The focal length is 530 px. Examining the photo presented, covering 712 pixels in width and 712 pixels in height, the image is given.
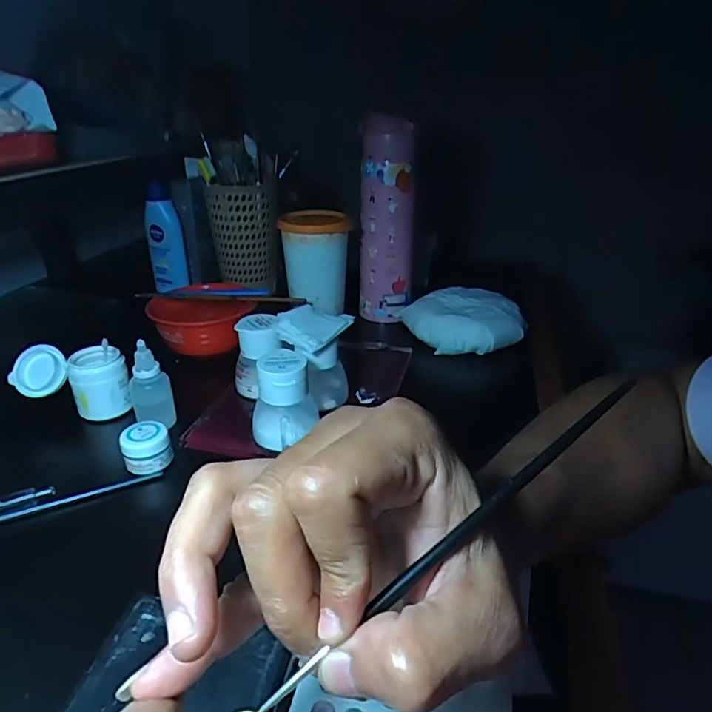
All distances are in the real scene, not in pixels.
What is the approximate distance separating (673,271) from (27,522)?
1.024 meters

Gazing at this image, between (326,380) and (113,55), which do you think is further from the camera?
(113,55)

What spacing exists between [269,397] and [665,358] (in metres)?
1.005

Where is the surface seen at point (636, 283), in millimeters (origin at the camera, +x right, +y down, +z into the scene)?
(528, -136, 992)

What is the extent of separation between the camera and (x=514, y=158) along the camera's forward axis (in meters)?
0.674

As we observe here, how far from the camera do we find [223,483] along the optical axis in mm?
166

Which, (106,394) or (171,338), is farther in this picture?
(171,338)

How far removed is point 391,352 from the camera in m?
0.535

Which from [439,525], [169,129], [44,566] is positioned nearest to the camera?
[439,525]

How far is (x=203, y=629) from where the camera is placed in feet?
0.451

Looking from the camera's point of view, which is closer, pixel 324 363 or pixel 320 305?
pixel 324 363

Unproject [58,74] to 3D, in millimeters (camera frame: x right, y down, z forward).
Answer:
(-379, -358, 671)

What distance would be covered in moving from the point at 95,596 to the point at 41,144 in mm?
373

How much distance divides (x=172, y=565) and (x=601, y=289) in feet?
3.323

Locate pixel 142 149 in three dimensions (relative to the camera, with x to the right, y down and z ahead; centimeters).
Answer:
(-25.7, -24.9, 63.5)

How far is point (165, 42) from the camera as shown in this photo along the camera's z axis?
707 mm

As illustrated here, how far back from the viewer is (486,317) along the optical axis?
1.768 ft

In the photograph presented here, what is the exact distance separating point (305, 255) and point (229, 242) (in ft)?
0.501

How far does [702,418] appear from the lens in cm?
31.8

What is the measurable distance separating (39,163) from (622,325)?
3.348 feet

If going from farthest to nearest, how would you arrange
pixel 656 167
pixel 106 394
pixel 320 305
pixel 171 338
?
pixel 656 167
pixel 320 305
pixel 171 338
pixel 106 394

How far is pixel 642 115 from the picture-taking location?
0.655 metres

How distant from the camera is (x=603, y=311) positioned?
40.91 inches
